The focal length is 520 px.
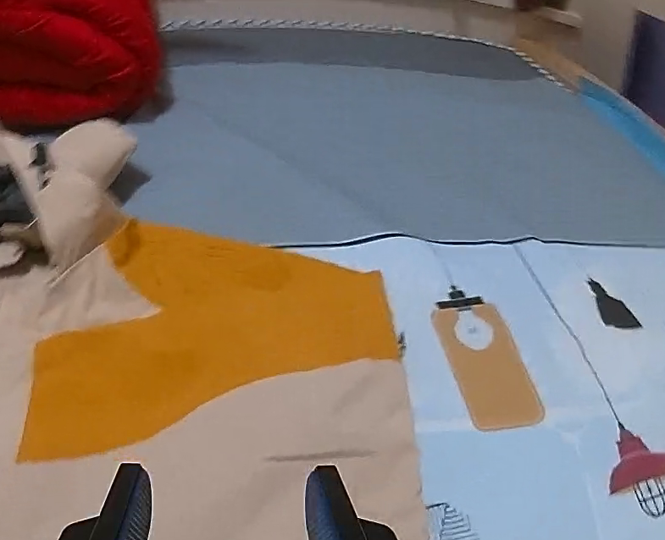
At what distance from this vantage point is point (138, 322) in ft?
1.044

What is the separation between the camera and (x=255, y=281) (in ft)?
1.252

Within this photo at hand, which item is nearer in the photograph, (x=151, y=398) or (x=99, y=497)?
(x=99, y=497)

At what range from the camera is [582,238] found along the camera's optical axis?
0.521 meters

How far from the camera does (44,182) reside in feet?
1.119

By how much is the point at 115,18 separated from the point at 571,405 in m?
0.591

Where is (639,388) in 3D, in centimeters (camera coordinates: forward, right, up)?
(36.6, 25.5, -8.4)

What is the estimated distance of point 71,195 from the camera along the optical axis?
337mm

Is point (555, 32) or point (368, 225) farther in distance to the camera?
point (555, 32)

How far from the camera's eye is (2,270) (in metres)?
0.357

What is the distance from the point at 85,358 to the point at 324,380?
0.480 feet

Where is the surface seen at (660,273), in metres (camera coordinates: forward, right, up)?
(0.498, 0.367, 0.009)

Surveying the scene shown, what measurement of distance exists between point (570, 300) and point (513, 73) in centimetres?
70.1

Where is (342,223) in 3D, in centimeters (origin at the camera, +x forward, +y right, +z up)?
(47.5, 1.0, 4.3)

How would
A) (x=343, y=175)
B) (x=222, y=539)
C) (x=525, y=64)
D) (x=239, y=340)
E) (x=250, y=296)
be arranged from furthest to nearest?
(x=525, y=64) → (x=343, y=175) → (x=250, y=296) → (x=239, y=340) → (x=222, y=539)

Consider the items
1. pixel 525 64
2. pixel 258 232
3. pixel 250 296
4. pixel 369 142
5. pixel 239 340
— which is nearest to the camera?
pixel 239 340

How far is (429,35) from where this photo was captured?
43.04 inches

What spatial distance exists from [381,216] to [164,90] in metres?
0.407

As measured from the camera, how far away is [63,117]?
1.854 ft

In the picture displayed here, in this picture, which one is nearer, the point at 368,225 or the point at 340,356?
the point at 340,356

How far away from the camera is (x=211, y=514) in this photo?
0.787 ft

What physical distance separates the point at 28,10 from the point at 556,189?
2.089 ft

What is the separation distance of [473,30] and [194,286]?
102.8 centimetres
